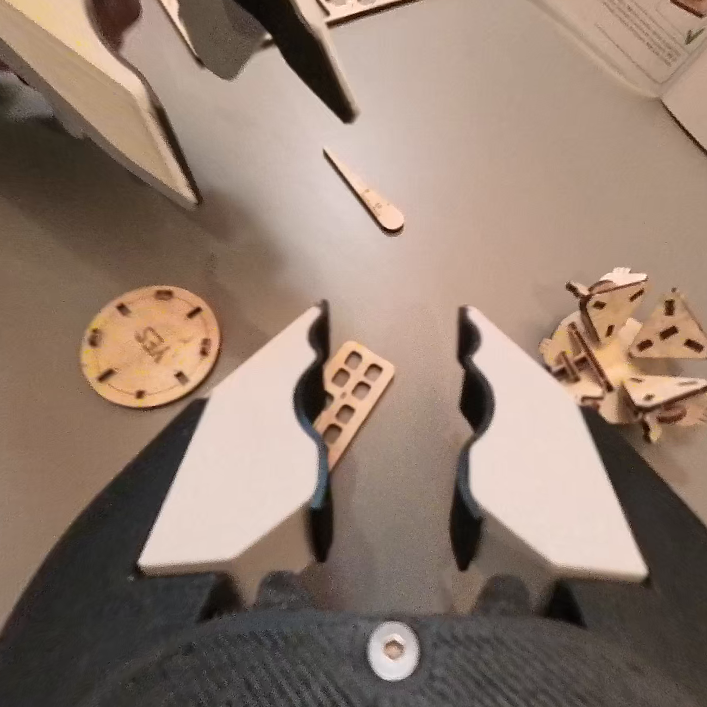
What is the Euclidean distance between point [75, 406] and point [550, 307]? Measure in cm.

About 20.3 centimetres.

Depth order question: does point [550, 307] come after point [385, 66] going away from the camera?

No.

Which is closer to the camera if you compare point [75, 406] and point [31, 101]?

Point [75, 406].

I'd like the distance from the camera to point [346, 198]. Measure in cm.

About 21.7 centimetres.

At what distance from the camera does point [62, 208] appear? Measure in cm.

About 21.4 centimetres.

